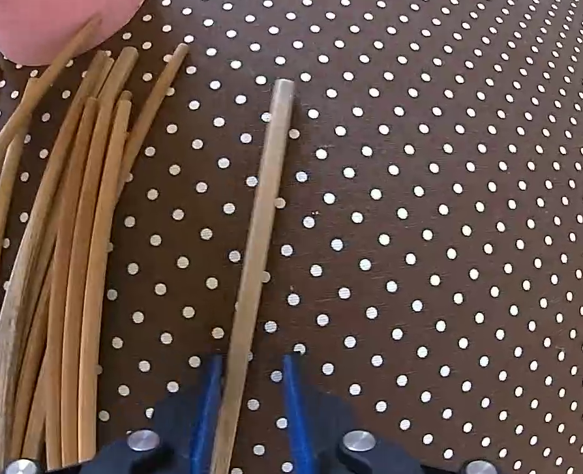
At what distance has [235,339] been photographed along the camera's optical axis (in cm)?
11.4

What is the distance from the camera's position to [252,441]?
0.112 metres

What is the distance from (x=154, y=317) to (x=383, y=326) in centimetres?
7.1

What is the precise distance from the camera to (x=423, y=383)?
0.121 m

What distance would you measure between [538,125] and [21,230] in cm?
20.3

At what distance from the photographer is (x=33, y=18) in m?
0.098

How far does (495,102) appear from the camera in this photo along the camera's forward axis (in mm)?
142

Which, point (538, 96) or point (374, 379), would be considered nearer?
point (374, 379)

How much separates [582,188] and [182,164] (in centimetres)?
16.5

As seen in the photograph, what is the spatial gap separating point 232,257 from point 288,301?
22 millimetres

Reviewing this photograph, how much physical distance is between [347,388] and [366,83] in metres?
0.104

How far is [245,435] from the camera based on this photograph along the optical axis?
4.41 inches

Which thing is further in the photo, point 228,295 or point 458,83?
point 458,83

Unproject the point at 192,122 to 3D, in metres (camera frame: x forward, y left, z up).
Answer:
(0.124, 0.031, 0.038)

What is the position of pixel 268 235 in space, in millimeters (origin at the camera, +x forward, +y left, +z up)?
(120, 7, 0)

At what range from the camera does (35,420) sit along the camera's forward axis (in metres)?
0.101

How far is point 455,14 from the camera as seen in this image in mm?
148

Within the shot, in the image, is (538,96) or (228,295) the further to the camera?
(538,96)

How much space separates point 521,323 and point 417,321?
0.149 feet

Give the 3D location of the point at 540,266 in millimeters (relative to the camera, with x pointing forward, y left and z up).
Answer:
(134, -97, -10)

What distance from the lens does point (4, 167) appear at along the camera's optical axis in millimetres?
110
